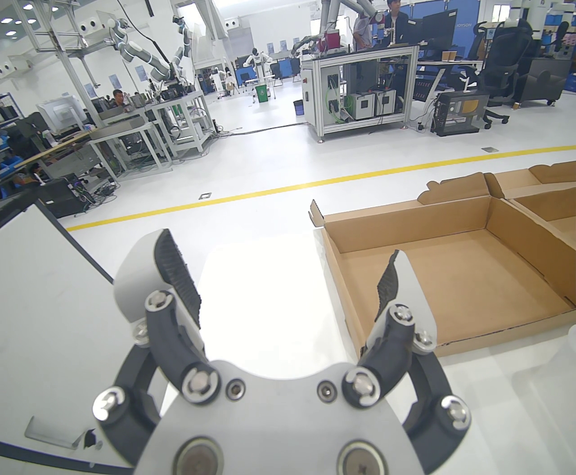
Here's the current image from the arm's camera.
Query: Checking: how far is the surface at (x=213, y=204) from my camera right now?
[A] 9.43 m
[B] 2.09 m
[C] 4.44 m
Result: [B] 2.09 m
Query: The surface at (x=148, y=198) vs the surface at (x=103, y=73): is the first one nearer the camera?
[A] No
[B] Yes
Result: [B] Yes
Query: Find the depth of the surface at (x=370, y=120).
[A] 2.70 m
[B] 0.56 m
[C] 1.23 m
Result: [A] 2.70 m
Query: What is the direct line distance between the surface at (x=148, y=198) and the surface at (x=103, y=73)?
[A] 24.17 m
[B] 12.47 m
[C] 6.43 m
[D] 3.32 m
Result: [D] 3.32 m
